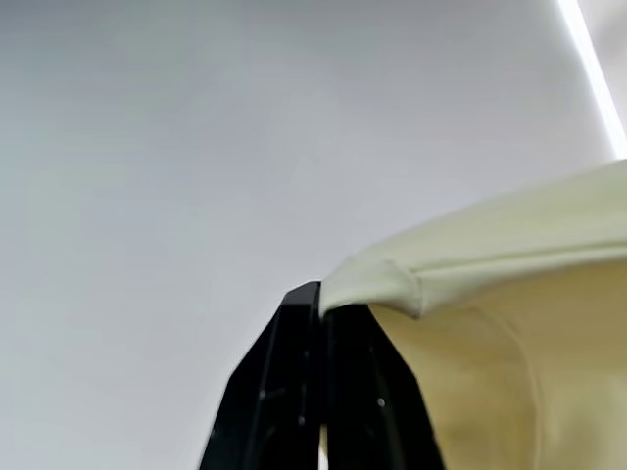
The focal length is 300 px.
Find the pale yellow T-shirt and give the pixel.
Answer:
[490,293]

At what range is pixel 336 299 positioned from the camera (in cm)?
7.9
